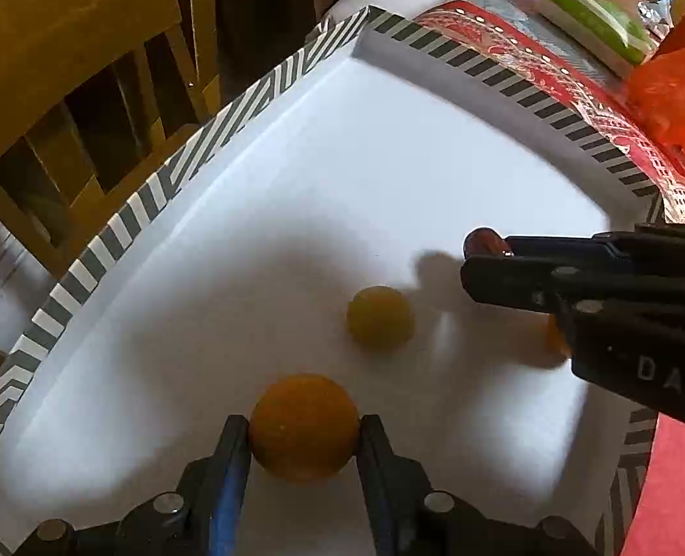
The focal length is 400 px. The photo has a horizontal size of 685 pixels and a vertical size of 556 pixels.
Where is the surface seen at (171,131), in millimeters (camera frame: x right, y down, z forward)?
(-315, -286, 667)

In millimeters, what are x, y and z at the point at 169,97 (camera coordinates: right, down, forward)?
(-282, -315, 581)

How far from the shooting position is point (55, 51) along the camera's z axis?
311mm

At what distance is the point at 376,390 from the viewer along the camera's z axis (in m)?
0.144

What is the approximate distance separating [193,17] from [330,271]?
0.649 m

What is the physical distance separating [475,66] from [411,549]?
0.249 m

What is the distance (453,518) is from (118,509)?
11.3cm

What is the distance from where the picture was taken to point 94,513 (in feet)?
0.336

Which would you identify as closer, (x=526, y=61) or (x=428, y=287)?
(x=428, y=287)

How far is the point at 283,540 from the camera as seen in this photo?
4.45 inches

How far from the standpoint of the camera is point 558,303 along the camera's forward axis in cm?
10.6

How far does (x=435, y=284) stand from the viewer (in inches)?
6.64

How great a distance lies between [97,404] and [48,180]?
54.4cm

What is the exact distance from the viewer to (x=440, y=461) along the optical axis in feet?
0.445

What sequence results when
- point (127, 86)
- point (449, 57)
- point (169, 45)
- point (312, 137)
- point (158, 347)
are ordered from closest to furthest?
point (158, 347) < point (312, 137) < point (449, 57) < point (169, 45) < point (127, 86)

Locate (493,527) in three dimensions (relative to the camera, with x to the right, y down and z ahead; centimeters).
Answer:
(3.5, 5.3, 7.0)

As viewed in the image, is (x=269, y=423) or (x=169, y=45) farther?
(x=169, y=45)

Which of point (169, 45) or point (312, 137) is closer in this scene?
point (312, 137)

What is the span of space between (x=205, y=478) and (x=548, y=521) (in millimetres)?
79

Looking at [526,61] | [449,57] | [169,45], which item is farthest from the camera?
[169,45]

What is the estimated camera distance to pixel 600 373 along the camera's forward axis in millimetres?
73

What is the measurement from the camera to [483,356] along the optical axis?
0.518 feet

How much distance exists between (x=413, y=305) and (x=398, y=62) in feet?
0.549
